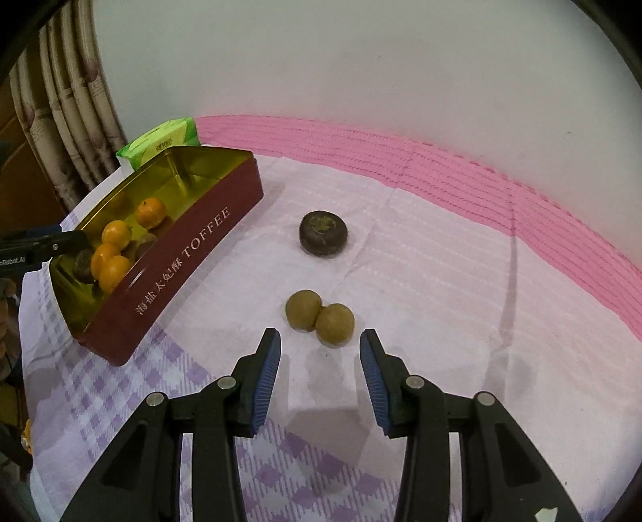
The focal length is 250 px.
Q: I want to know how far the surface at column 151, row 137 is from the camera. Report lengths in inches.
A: About 11.2in from the camera.
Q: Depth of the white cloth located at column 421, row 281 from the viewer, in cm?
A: About 18.3cm.
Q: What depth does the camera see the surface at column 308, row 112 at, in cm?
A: Looks like 37.6cm.
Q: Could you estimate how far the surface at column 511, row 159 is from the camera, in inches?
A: Close to 9.9in.
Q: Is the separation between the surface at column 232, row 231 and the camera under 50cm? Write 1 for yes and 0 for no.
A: 1
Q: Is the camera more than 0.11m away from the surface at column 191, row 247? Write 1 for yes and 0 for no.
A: 1
